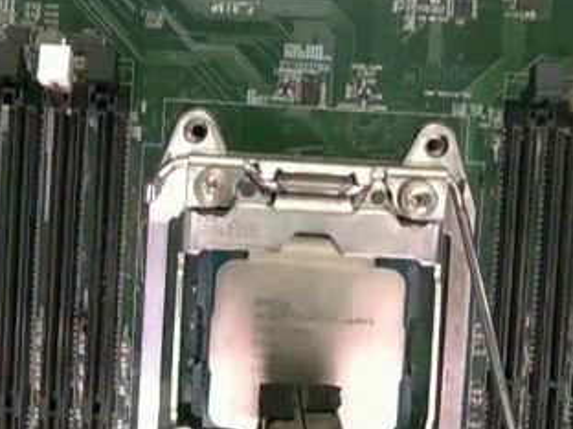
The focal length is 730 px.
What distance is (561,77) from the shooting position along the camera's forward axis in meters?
0.151

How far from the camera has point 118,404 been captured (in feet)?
0.573

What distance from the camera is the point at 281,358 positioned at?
0.168m

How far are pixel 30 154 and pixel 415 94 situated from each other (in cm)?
9.0

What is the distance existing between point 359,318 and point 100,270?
60 mm

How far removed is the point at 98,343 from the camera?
0.173 meters

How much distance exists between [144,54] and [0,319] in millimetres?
71

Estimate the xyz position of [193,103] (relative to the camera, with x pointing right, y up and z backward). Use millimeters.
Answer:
(-22, 26, -168)

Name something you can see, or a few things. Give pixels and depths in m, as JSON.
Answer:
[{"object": "cpu cover", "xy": [168, 318], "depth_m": 0.172}, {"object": "thin straight metal lever", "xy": [487, 329], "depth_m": 0.174}]

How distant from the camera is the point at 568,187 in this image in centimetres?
17.0

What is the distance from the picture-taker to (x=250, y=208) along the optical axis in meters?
0.165

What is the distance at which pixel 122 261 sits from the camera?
170mm

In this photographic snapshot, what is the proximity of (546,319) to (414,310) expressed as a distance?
0.103 feet

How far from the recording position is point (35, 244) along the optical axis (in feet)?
0.554

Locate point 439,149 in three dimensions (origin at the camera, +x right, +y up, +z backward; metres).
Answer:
(0.036, 0.015, -0.172)
